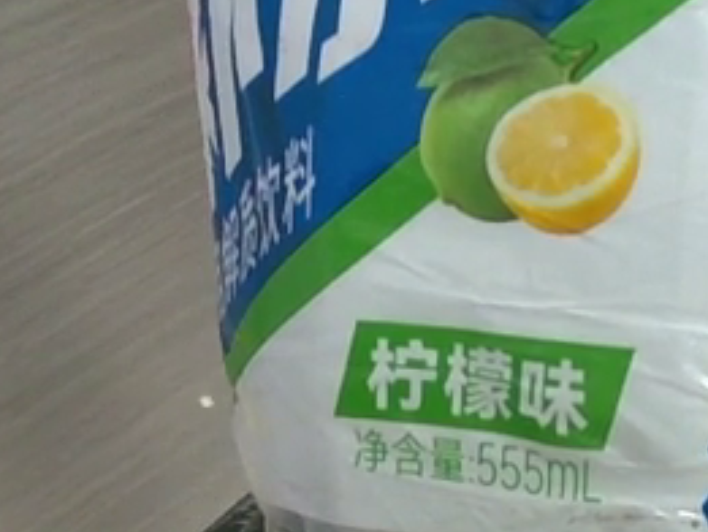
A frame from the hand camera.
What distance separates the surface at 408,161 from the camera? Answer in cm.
8.1
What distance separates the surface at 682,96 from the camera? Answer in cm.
7.4
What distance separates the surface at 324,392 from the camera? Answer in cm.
8.9
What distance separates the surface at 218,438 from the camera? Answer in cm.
48.4
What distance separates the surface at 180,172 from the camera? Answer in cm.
51.9
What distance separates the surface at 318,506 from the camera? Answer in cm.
9.4
